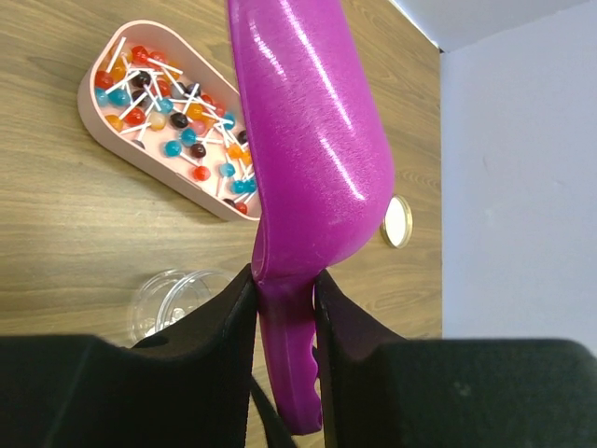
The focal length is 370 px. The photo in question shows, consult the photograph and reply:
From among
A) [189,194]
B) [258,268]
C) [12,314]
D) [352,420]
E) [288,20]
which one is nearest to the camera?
[352,420]

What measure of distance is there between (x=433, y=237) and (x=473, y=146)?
215 millimetres

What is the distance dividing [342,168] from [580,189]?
70.5 cm

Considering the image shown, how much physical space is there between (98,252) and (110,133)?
9.3 centimetres

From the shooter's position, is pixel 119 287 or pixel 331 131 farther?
pixel 119 287

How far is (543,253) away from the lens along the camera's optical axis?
64.9 cm

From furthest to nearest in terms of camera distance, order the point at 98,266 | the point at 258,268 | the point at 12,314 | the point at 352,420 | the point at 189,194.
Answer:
the point at 189,194
the point at 98,266
the point at 12,314
the point at 258,268
the point at 352,420

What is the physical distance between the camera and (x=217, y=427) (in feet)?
0.249

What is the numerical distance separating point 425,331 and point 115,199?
1.909ft

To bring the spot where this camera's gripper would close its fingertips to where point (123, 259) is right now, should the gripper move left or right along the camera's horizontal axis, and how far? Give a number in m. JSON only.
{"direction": "left", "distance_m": 0.137}

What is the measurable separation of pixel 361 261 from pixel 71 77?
1.324 ft

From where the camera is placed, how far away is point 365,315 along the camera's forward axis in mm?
95

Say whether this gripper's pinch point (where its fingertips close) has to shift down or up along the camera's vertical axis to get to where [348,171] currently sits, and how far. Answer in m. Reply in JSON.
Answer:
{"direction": "up", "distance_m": 0.034}

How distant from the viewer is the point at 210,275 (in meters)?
0.352

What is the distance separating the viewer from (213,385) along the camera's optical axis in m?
0.072

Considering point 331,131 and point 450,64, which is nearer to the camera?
point 331,131

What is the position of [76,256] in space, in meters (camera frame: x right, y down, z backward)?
(-0.167, 0.021, -0.270)

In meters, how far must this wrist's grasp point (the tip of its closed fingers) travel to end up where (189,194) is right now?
0.198

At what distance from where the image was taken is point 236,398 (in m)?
0.096

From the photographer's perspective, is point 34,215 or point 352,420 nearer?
point 352,420

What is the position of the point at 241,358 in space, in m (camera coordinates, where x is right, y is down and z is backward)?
(-0.017, 0.036, -0.102)

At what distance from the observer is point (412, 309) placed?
0.642 metres

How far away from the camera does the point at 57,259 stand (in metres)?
0.261

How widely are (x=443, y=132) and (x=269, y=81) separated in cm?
80.0

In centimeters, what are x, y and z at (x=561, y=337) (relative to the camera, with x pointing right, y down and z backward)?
(44.6, 18.7, -61.9)

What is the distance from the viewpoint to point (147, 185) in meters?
0.311

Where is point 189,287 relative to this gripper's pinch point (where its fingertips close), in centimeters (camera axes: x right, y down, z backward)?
(-9.6, 3.6, -18.7)
